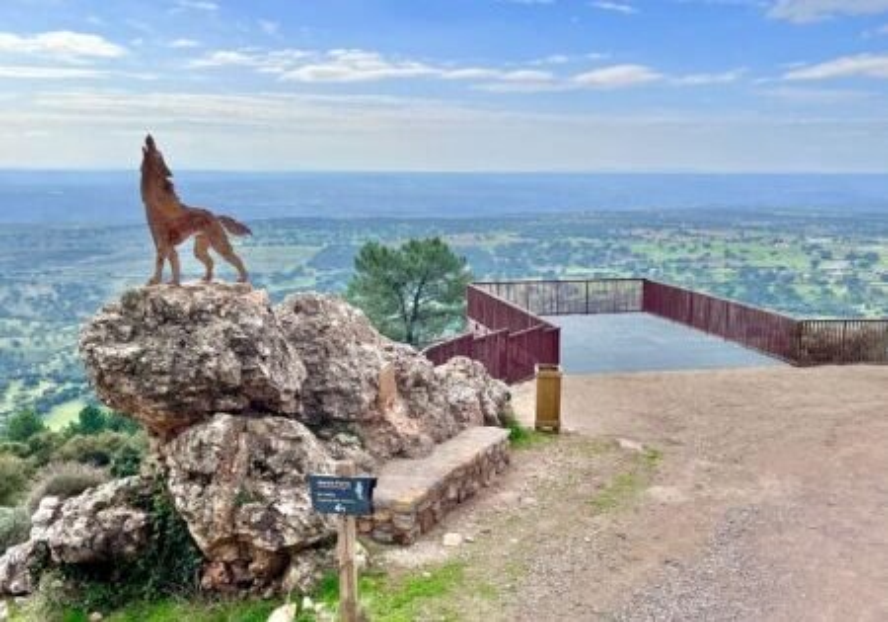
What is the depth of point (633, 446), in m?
12.391
